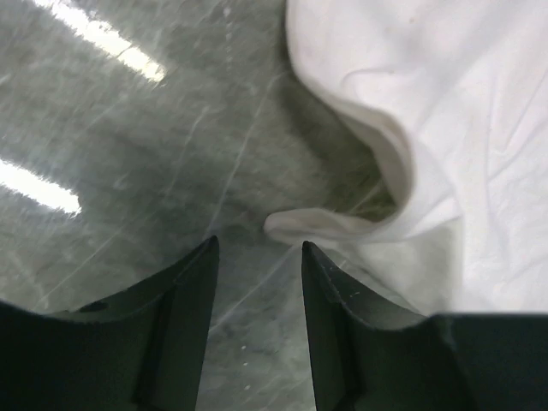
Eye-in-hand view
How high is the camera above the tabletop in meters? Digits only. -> 0.142
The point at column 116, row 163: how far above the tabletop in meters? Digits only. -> 0.000
